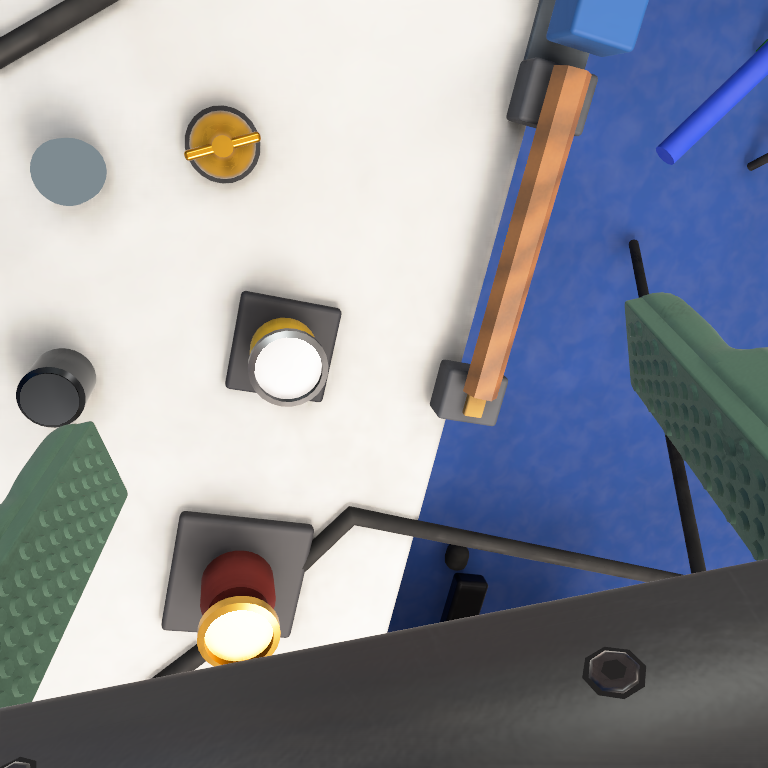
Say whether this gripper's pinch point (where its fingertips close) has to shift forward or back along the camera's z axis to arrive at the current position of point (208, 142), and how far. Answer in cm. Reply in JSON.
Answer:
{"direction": "forward", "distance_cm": 40.2}

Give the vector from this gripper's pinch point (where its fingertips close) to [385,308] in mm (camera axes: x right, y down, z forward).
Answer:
(6, -73, 515)

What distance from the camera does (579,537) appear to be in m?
1.73

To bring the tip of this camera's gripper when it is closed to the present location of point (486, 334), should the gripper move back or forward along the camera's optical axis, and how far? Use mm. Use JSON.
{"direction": "forward", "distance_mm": 482}

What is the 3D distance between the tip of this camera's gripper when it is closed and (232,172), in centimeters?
46.8

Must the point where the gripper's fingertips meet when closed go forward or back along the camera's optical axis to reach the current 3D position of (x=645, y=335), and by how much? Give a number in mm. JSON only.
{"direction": "back", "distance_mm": 18}

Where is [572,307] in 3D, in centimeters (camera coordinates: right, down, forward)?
(39.6, -16.1, 152.3)

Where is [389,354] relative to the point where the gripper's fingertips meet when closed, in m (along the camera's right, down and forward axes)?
(0.010, -0.032, 0.531)

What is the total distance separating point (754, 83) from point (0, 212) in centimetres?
64.6

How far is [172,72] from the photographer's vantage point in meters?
0.57

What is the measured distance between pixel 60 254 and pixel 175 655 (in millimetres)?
416

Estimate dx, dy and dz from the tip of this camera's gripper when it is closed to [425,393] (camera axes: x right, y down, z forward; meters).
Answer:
(0.045, 0.005, 0.552)

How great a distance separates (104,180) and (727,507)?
55.7cm

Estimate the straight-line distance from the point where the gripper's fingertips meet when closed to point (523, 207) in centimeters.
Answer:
48.9

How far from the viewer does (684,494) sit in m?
0.97

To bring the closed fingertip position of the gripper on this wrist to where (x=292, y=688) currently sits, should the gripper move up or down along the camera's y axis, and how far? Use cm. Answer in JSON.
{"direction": "down", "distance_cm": 2.2}

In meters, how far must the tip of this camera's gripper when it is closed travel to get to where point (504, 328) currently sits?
0.49

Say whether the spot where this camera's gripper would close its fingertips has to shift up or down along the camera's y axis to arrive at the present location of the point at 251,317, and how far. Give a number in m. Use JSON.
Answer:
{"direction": "up", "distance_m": 0.062}

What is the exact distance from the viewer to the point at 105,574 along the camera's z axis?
699 mm

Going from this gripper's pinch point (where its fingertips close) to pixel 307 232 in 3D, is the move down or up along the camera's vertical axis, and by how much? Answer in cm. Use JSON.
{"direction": "up", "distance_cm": 13.6}
